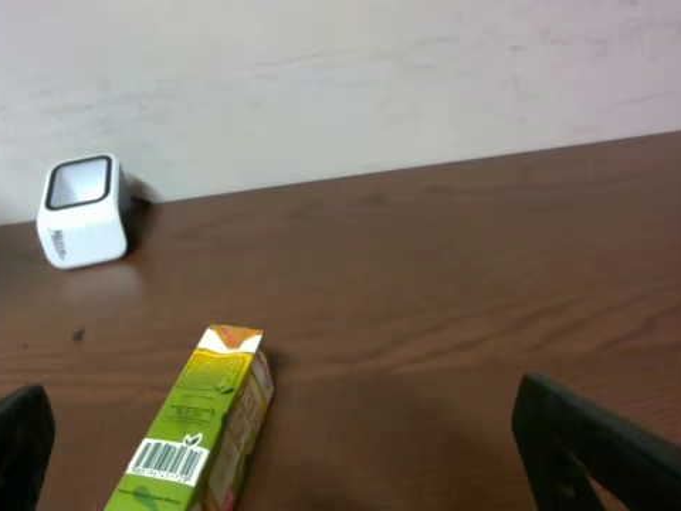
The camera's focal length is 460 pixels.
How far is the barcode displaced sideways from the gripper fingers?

5.1 cm to the left

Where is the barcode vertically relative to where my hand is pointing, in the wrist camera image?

10.9 cm down

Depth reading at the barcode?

about 21.8 cm

